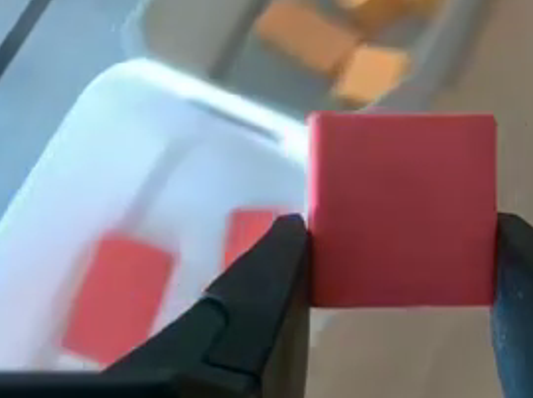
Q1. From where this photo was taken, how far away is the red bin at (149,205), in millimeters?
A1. 355 millimeters

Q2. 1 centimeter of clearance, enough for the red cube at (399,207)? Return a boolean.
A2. false

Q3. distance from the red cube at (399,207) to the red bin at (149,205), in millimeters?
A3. 281 millimeters

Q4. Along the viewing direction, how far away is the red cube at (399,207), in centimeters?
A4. 10.0 centimeters

